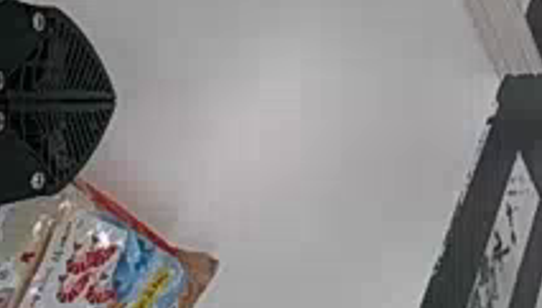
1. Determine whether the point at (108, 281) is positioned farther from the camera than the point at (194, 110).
no
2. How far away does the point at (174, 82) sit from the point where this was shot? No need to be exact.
around 0.29 metres
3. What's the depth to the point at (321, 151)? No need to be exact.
around 0.38 metres
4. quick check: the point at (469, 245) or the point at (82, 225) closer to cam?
the point at (82, 225)
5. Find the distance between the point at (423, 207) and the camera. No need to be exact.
around 0.48 metres
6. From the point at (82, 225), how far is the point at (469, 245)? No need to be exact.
around 2.26 metres
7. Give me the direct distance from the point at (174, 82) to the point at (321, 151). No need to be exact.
around 0.13 metres
